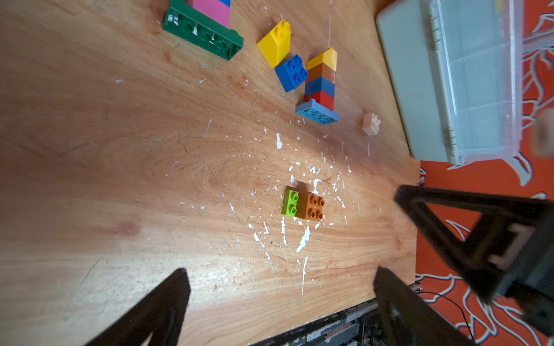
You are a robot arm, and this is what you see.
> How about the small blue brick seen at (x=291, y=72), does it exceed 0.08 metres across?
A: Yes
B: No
B: No
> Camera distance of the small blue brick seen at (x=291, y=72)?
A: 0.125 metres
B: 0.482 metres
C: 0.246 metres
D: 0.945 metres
C: 0.246 metres
